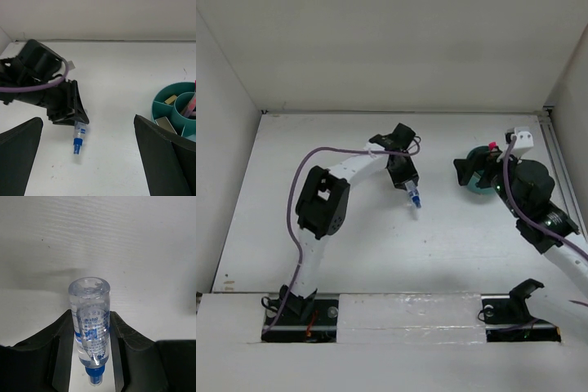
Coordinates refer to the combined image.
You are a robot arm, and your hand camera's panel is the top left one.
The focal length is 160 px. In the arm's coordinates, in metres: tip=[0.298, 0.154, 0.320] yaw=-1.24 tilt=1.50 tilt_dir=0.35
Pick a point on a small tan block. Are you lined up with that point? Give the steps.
Small tan block: at (170, 99)
Where the gripper would land if lowered straight down: (126, 176)
Offset right in the picture ≈ 0.136 m
Offset up in the picture ≈ 0.156 m
Picture right, in the arm's axes = (cos(yaw), sin(yaw)) = (cos(-1.24), sin(-1.24)) = (0.325, -0.946)
Picture up, in the arm's axes = (-sin(yaw), cos(yaw)) = (0.946, 0.325)
Move = offset right × picture right + offset up × picture up = 0.136 × (0.325, -0.946) + 0.156 × (0.946, 0.325) = (0.192, -0.078) m
Target = tip + move = (0.298, 0.154) + (0.192, -0.078) = (0.490, 0.076) m
Length of the move = √(0.192² + (-0.078)²) = 0.207 m
Lined up (within 0.02 m)? 0.207 ≥ 0.02, so no
